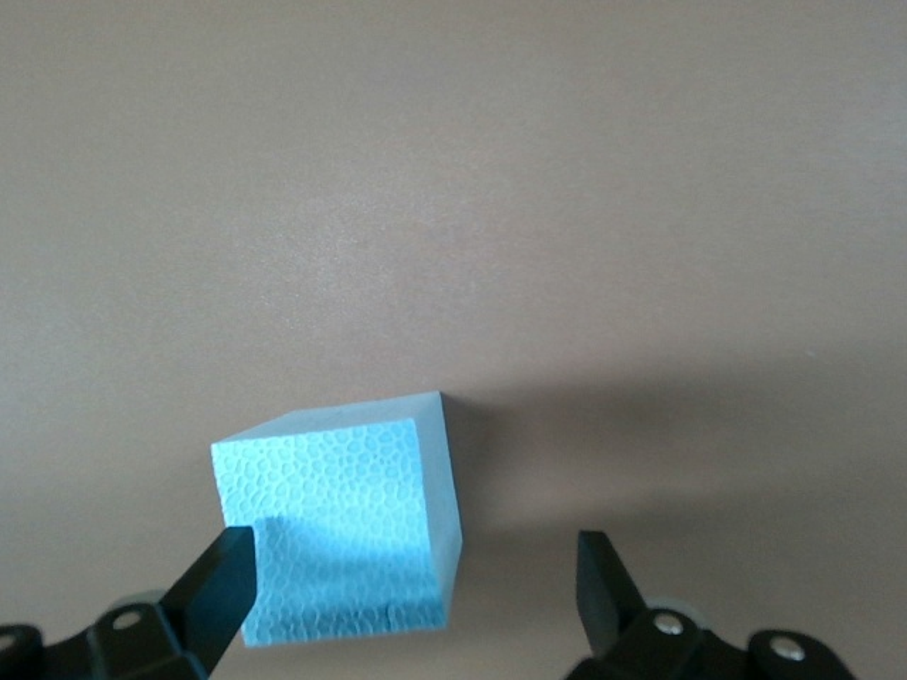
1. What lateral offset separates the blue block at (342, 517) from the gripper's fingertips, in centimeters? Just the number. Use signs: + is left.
+2
